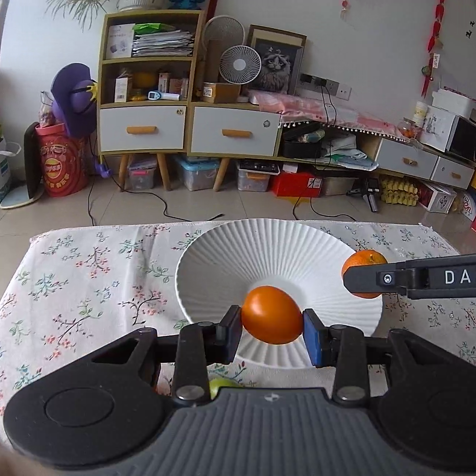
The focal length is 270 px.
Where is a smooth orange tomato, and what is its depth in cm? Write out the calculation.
Position in the image: (271, 313)
Opposite edges: (272, 286), (272, 344)
Apparent size = 344 - 286 = 58 px
True size: about 3.2 cm
Depth = focal length * true size / apparent size = 270 * 3.2 / 58 = 14.9 cm
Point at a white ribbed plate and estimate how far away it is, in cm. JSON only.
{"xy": [221, 256], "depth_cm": 30.3}
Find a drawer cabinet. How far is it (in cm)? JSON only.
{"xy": [192, 128], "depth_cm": 98.2}
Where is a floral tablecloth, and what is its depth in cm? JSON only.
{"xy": [78, 278], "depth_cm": 26.5}
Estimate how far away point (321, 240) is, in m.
0.343
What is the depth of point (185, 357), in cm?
7.7
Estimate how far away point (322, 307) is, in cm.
28.3
